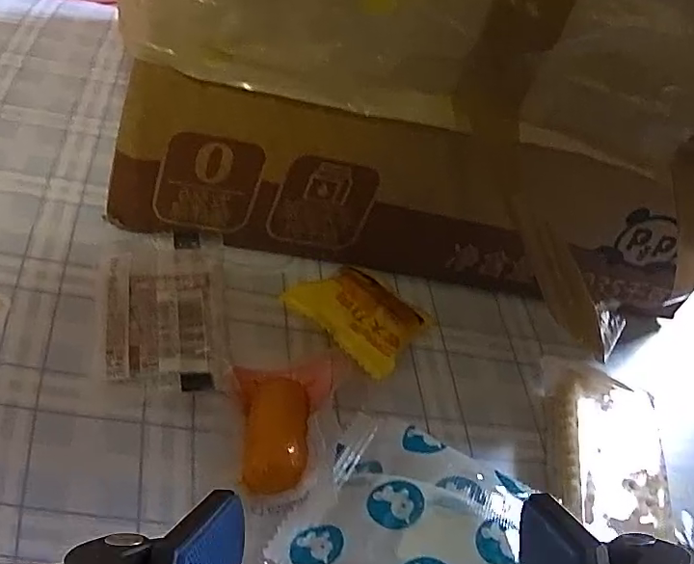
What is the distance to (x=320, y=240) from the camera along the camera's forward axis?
28.0 cm

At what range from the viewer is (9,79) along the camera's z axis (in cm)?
31.5

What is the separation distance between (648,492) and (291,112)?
0.602 ft

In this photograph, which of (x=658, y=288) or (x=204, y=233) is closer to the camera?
(x=204, y=233)

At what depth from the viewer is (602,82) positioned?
0.24 meters

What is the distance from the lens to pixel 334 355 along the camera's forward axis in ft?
0.84

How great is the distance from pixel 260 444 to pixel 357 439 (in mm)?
33

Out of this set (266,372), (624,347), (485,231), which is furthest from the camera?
(624,347)

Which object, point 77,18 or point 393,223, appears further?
point 77,18

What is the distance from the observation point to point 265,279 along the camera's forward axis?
27.2cm

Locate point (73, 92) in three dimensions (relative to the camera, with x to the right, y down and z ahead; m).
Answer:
(-0.132, -0.093, 0.324)

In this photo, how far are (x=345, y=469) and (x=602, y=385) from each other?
121mm

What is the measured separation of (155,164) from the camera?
24.3 cm

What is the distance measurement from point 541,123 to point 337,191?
0.256ft

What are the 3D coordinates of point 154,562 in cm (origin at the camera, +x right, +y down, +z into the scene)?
(-2.8, 4.0, 9.6)

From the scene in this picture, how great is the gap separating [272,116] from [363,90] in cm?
3.2

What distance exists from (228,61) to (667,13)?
0.15 m

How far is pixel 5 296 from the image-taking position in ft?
0.74

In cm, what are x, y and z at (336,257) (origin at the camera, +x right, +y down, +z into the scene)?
(-0.4, -1.0, 28.9)

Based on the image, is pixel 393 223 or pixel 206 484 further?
pixel 393 223

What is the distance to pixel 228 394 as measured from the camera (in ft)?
0.75

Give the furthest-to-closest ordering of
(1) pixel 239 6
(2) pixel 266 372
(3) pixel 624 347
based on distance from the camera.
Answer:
(3) pixel 624 347 → (2) pixel 266 372 → (1) pixel 239 6

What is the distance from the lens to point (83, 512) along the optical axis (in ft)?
0.60
